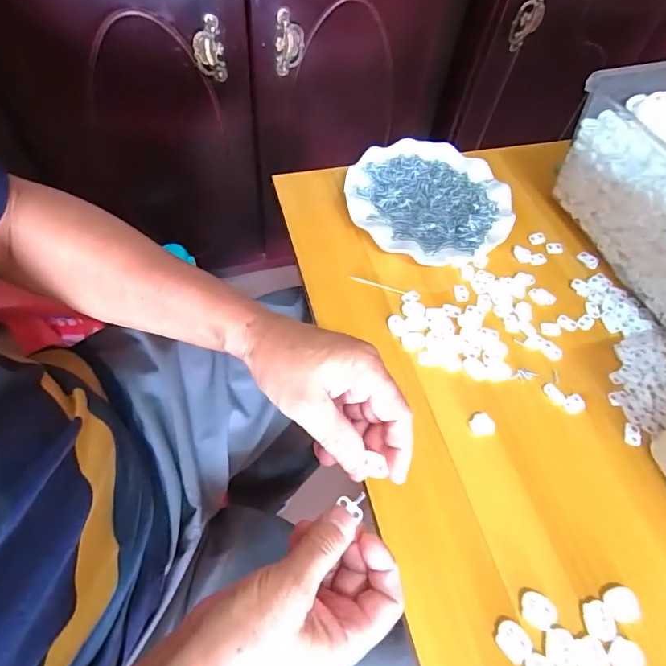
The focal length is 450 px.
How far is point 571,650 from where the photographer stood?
1.037 feet

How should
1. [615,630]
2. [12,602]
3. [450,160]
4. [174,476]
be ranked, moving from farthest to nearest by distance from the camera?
[450,160] → [174,476] → [615,630] → [12,602]

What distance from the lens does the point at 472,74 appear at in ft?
2.431

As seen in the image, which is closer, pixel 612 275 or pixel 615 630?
pixel 615 630

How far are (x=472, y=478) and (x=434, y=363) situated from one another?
0.101 m

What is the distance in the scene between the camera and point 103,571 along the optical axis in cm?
29.3

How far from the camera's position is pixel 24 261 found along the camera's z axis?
33.0cm

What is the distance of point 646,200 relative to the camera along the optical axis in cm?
42.5

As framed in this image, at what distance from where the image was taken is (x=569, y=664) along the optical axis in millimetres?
312

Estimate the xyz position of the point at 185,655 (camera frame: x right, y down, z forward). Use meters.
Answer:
(-0.077, 0.168, 0.243)

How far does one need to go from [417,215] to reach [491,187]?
0.104 meters

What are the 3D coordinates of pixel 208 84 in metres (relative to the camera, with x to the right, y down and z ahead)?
(-0.183, -0.366, 0.644)

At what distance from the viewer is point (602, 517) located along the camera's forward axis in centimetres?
37.0

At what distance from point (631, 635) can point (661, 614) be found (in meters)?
0.030

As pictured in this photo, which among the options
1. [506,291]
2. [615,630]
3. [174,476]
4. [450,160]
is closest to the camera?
[615,630]

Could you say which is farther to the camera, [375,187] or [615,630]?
[375,187]

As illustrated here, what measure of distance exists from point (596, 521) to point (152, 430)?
15.18 inches

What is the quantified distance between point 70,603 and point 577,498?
36.8 centimetres

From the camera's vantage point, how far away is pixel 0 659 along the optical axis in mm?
217

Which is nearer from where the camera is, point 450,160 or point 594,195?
point 594,195

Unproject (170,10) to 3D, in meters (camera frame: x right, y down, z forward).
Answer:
(-0.206, -0.411, 0.550)

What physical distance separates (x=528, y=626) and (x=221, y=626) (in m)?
0.209

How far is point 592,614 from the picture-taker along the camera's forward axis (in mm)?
329
